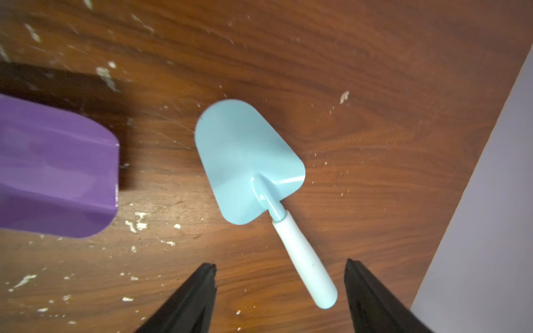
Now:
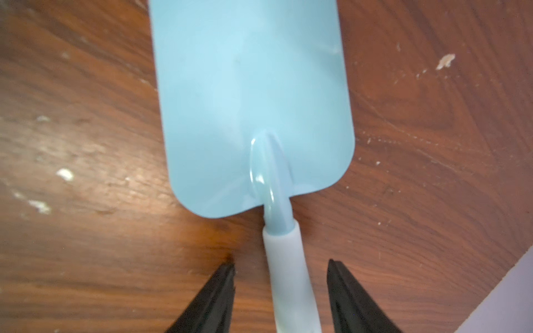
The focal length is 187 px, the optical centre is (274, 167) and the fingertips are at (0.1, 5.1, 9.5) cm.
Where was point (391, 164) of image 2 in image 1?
[335, 160]
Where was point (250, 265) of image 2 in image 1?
[273, 241]
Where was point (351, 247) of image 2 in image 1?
[329, 213]
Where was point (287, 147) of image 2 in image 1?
[268, 176]
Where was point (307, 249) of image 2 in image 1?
[301, 223]
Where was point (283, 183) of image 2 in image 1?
[273, 194]
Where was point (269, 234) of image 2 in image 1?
[275, 222]
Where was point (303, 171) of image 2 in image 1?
[281, 187]
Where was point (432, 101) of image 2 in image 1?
[345, 119]
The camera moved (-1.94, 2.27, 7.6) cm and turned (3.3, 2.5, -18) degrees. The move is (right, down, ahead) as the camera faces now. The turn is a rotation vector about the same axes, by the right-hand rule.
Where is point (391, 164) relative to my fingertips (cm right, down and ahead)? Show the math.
In image 1: (335, 160)
Lens distortion: small
Without the rotation = (335, 160) rotated by (-3.3, -2.5, 18) degrees = (324, 188)
Disparity in x = 324 - 391 = -67 px
Pixels from centre = 324 - 274 = 50 px
Depth = (focal length * move right - pixels from centre * move ahead) / disparity = (187 * (-1.94) - 50 * 7.6) / (-67) = (-362.78 - 380) / (-67) = -742.78 / (-67) = 11.1 cm
Right of the camera = (x - centre x) * depth / focal length = (391 - 274) * 11.1 / 187 = 6.9 cm
Down from the camera = (y - centre y) * depth / focal length = (164 - 167) * 11.1 / 187 = -0.2 cm
From the fingertips = (right, down, depth) - fingertips = (6.9, -0.2, 11.1) - (0.1, 5.1, 9.5) = (6.8, -5.3, 1.6) cm
Is that point where the fingertips would close? no
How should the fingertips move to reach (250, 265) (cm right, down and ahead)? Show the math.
In image 1: (273, 241)
Lens distortion: small, but non-square pixels can throw off triangulation
Depth by eye ≈ 10.2 cm
Right of the camera ≈ -1.3 cm
Down from the camera ≈ 5.0 cm
From the fingertips = (right, down, depth) - fingertips = (-1.3, 5.0, 10.2) - (0.1, 5.1, 9.5) = (-1.4, -0.1, 0.7) cm
Is that point where the fingertips would close? maybe
